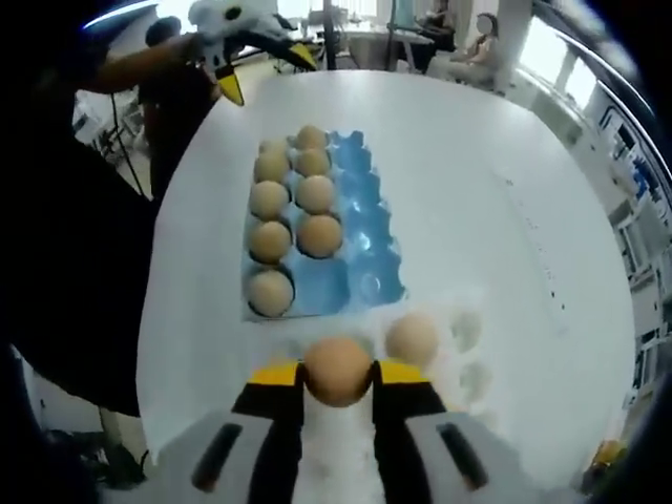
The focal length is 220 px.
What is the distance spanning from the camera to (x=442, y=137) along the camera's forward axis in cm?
32.2

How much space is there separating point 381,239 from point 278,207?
0.338ft

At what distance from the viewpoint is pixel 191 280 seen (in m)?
0.214

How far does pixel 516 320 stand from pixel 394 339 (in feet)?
0.551

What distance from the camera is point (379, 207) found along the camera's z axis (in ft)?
0.701

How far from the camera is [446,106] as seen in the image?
38.5cm

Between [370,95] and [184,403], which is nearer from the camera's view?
[184,403]

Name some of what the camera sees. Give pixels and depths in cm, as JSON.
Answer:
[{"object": "blue egg tray", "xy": [362, 242], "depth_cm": 20.7}, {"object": "white tray", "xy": [462, 352], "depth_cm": 16.5}, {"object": "white desk", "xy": [473, 137], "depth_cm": 33.3}]

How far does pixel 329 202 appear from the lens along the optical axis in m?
0.204

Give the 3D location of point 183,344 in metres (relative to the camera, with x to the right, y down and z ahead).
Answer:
(-0.169, 0.094, 0.183)

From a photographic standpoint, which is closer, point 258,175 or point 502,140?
point 258,175

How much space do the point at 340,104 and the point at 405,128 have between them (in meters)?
0.143

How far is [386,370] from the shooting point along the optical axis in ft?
0.301

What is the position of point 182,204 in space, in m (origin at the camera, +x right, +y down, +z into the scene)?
(-0.236, -0.082, 0.266)

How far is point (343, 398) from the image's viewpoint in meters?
0.090

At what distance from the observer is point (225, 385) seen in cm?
16.8

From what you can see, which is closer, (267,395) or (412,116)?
(267,395)

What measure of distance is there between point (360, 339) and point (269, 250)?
106 mm
